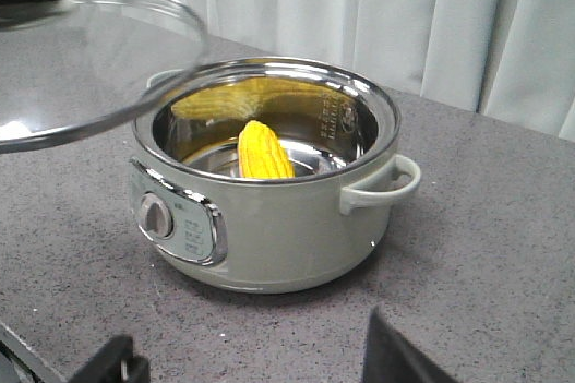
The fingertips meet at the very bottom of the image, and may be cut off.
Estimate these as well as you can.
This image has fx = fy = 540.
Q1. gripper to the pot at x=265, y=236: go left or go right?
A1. Right.

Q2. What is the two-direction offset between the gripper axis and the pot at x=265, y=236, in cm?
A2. Right by 1.3 cm, down by 8.5 cm.

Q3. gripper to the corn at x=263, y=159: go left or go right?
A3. Right.

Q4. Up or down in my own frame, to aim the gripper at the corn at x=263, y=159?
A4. Down.

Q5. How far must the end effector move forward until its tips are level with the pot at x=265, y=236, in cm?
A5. ~28.9 cm.

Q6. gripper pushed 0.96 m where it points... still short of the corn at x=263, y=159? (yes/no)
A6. No.

